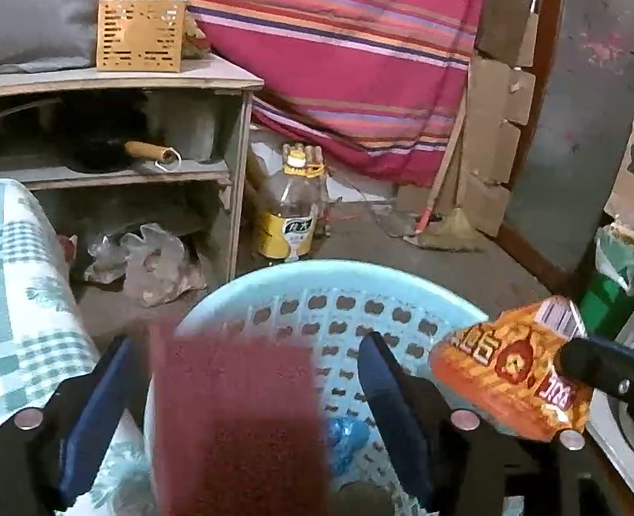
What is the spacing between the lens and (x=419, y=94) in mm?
1292

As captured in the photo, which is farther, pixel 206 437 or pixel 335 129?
pixel 335 129

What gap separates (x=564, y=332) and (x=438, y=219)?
1413 mm

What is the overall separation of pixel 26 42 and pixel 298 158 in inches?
27.97

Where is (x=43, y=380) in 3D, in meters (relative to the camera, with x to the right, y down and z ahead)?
(-0.142, 0.069, 0.170)

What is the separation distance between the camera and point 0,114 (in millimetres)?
588

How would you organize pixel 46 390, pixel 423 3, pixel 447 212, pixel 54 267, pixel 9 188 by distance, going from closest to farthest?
pixel 46 390, pixel 54 267, pixel 9 188, pixel 423 3, pixel 447 212

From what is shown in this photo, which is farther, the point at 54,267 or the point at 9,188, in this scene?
the point at 9,188

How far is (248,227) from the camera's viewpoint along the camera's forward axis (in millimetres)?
1158

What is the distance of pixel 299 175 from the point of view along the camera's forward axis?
102.5cm

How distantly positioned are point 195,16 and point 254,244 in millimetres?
645

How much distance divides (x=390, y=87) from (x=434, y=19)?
0.983 feet

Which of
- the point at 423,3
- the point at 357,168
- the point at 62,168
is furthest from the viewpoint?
the point at 357,168

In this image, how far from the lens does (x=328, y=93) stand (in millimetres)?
1125

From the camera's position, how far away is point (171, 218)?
947 millimetres

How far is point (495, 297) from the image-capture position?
1.280 metres

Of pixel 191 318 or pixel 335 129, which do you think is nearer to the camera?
pixel 191 318

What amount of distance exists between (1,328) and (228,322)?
0.146 metres

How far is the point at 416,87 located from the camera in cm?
126.9

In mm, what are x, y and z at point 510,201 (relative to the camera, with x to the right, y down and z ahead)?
(816, -221, 1520)

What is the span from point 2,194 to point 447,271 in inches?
51.16

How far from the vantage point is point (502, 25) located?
4.220 ft

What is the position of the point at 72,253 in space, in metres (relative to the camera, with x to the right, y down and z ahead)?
(-0.542, -0.005, 0.774)
